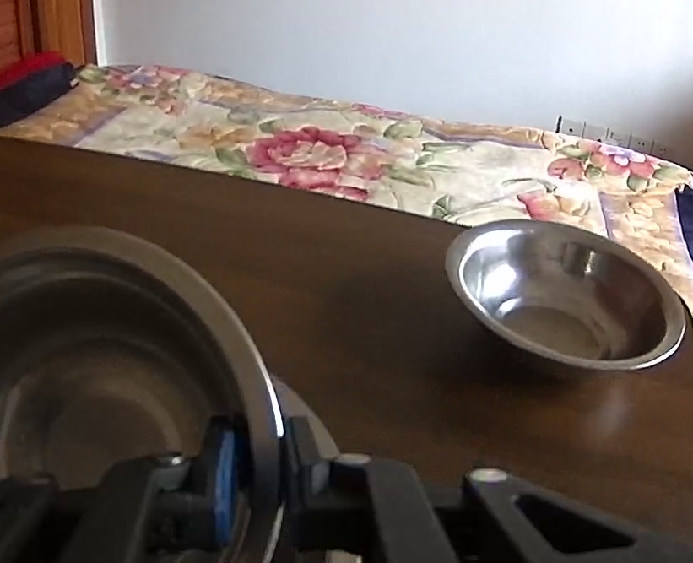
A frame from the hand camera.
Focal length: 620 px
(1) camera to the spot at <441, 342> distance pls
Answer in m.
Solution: 0.323 m
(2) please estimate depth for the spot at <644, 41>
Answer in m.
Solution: 1.714 m
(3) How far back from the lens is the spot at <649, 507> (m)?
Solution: 0.240 m
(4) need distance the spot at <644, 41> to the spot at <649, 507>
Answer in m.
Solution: 1.886 m
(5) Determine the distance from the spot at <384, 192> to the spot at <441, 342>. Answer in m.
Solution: 0.759 m
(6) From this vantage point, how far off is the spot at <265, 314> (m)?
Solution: 0.329 m
